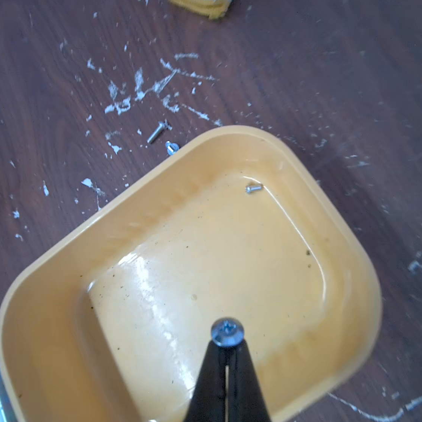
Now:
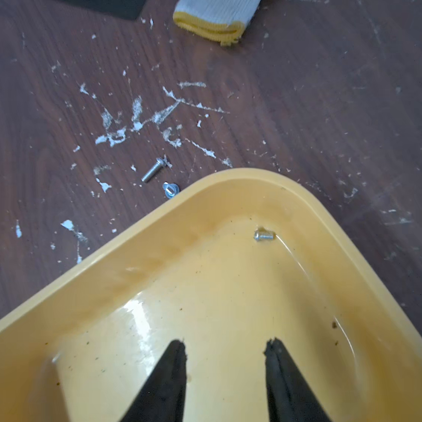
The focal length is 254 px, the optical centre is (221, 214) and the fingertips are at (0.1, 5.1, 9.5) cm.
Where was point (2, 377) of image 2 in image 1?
[51, 297]
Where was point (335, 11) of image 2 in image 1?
out of view
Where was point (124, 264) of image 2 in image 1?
[138, 209]
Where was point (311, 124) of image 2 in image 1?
[288, 87]
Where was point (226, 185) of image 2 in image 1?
[219, 140]
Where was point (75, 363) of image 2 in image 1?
[104, 291]
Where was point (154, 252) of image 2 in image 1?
[162, 200]
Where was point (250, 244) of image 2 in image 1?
[242, 194]
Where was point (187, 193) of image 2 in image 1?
[186, 148]
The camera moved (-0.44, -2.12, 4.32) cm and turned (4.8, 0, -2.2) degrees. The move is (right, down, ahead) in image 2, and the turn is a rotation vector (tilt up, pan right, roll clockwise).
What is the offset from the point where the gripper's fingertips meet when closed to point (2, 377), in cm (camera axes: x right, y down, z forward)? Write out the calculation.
In image 1: (51, 297)
Lens distortion: small
Corrected for the turn = (51, 297) rotated by (-4.8, 0, 2.2) degrees = (42, 314)
Disparity in y = 314 - 377 = -63 px
Pixels from centre = 314 - 214 = 100 px
Depth = (focal length · move down - pixels from centre · move ahead) / disparity = (254 · (-2.12) - 100 · 4.32) / (-63) = (-538.48 - 432) / (-63) = -970.48 / (-63) = 15.4 cm
Right of the camera ≈ -13.3 cm
Down from the camera ≈ 9.3 cm
From the fingertips = (right, down, depth) - fingertips = (-13.3, 9.3, 15.4) - (0.1, 5.1, 9.5) = (-13.4, 4.2, 5.9) cm
Between the fingers? no
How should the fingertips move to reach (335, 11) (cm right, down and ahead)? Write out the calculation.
In image 1: out of view, so can't triangulate
Depth ≈ 21.4 cm
Right of the camera ≈ 9.6 cm
Down from the camera ≈ -16.0 cm
From the fingertips = (right, down, depth) - fingertips = (9.6, -16.0, 21.4) - (0.1, 5.1, 9.5) = (9.5, -21.1, 11.9) cm
Between the fingers? no
